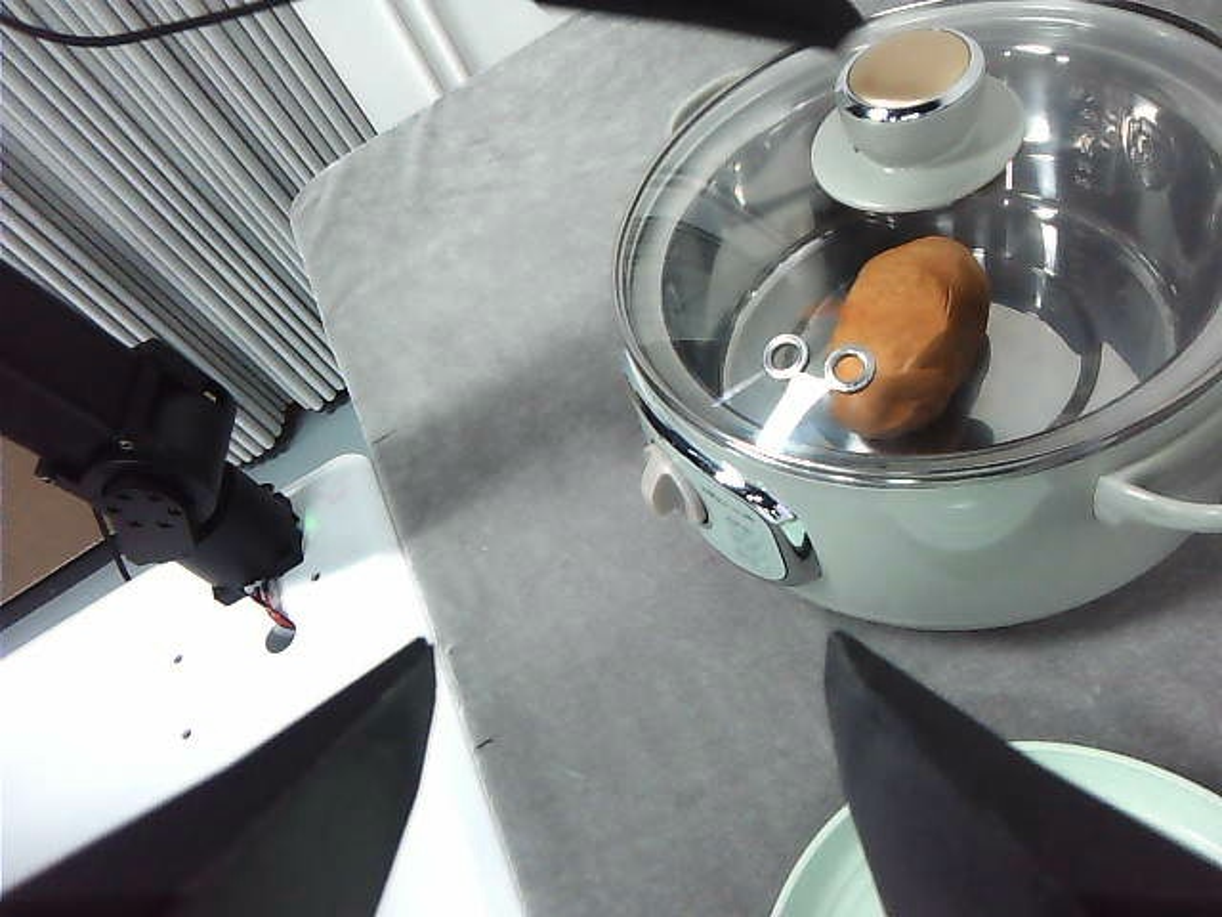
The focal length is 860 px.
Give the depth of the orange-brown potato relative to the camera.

around 33.9 cm

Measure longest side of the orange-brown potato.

around 8.8 cm

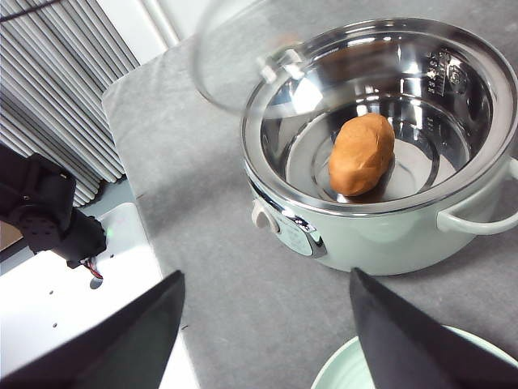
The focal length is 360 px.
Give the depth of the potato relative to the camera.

around 34.3 cm

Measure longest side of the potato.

around 8.7 cm

